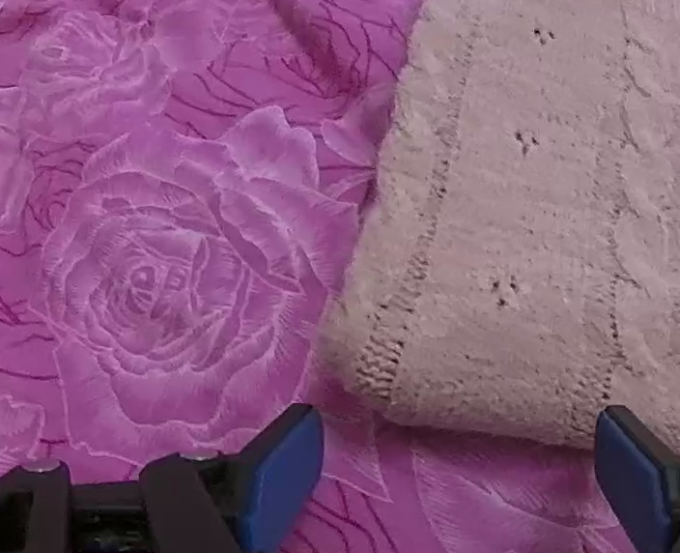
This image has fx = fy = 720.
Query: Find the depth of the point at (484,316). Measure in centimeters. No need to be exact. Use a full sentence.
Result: The distance from the camera to the point at (484,316) is 17 centimeters.
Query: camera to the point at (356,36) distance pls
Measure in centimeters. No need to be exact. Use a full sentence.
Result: The z-distance from the camera to the point at (356,36) is 26 centimeters.
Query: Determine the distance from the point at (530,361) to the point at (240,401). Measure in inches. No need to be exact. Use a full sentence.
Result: As the crow flies, the point at (530,361) to the point at (240,401) is 3 inches.
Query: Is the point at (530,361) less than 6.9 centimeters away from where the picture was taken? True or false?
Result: false
